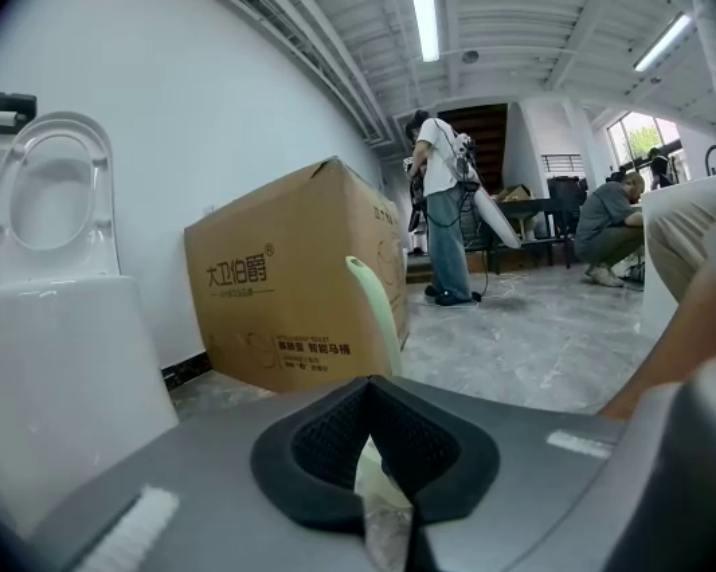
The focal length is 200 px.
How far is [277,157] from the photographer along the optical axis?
1268 millimetres

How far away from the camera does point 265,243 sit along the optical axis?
518mm

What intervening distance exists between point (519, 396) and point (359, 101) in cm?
319.7

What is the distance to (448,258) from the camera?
125.9cm

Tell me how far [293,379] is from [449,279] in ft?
3.76

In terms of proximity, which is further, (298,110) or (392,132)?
(392,132)

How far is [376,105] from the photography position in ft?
7.14

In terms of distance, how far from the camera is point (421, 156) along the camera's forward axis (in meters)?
1.13

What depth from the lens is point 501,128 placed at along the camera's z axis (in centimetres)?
251.2

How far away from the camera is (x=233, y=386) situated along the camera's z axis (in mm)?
686

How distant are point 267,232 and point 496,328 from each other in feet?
3.29

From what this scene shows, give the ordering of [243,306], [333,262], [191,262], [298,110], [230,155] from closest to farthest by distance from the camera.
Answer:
[333,262], [243,306], [191,262], [230,155], [298,110]

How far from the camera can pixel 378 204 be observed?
1.882 ft

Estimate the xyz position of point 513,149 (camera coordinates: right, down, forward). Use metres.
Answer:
(2.684, -2.364, 2.527)

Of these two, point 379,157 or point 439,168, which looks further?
point 379,157

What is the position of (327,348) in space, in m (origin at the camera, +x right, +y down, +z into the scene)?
(-0.080, 0.160, 0.509)

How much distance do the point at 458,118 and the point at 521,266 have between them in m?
2.71

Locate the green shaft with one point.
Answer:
[382, 316]
